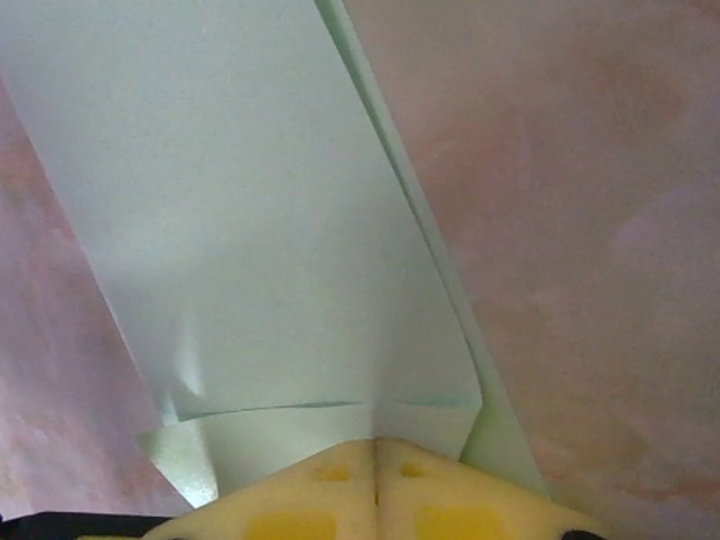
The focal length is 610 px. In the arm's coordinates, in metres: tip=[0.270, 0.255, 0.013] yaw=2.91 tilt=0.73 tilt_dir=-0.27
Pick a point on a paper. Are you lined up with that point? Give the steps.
Paper: pixel (171, 69)
Where the gripper would land, going straight down: (386, 461)
Offset right in the image: about -0.042 m
Offset up in the image: about 0.057 m
Image right, in the arm's axes = (cos(yaw), sin(yaw)) = (cos(2.91), sin(2.91)) = (-0.973, 0.230)
Image up, in the arm's axes = (-sin(yaw), cos(yaw)) = (-0.230, -0.973)
Move = offset right * image right + offset up * image up = -0.042 * (-0.973, 0.230) + 0.057 * (-0.230, -0.973) = (0.028, -0.065) m
Goal = tip + move = (0.270, 0.255) + (0.028, -0.065) = (0.298, 0.190) m
Distance to move = sqrt(0.028^2 + (-0.065)^2) = 0.071 m
Lined up (within 0.02 m)? 0.071 >= 0.02, so no
